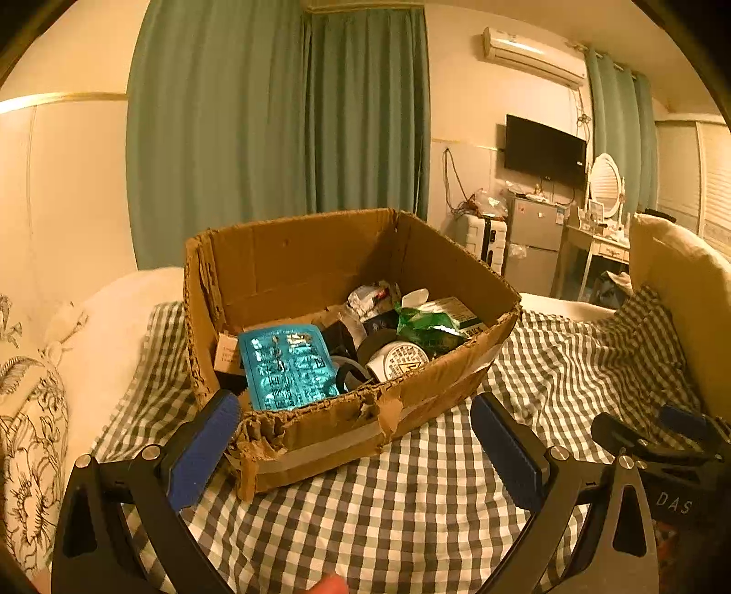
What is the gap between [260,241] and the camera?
0.29 metres

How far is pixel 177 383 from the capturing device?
0.26 metres

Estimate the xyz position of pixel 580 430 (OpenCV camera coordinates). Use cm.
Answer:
(26.9, 13.9, 23.0)

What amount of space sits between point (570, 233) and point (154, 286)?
2.33m

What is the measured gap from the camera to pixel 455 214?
1.82 meters

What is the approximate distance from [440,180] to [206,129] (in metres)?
1.56

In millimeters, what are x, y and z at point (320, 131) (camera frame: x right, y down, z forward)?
(-256, -1357, 1775)

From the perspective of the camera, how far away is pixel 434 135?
1659 mm

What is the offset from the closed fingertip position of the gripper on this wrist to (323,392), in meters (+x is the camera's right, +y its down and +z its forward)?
(-0.020, 0.017, 0.049)

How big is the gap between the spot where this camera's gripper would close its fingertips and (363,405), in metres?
0.01

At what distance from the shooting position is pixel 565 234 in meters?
1.57

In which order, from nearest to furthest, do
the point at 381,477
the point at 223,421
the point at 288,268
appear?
the point at 223,421
the point at 381,477
the point at 288,268

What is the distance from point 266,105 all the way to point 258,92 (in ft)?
0.38

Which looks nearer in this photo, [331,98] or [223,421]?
[223,421]

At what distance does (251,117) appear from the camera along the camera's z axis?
1.06 m

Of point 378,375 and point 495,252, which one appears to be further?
point 495,252

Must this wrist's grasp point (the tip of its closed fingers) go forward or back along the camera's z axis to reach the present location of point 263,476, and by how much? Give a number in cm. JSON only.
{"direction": "forward", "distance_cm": 2.6}

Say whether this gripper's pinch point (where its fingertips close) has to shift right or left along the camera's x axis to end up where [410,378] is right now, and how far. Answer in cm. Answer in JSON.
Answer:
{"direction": "right", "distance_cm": 3.1}

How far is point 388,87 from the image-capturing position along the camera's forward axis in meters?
1.56

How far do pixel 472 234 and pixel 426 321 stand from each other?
1.53 meters

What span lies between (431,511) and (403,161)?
2078 millimetres

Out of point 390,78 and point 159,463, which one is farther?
point 390,78

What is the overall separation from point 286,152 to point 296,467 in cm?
189.0

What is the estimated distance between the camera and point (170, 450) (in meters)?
0.06

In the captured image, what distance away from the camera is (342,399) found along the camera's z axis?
5.13 inches

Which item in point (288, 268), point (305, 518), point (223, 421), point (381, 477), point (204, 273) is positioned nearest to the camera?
point (223, 421)

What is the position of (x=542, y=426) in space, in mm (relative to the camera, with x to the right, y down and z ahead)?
(206, 124, 239)
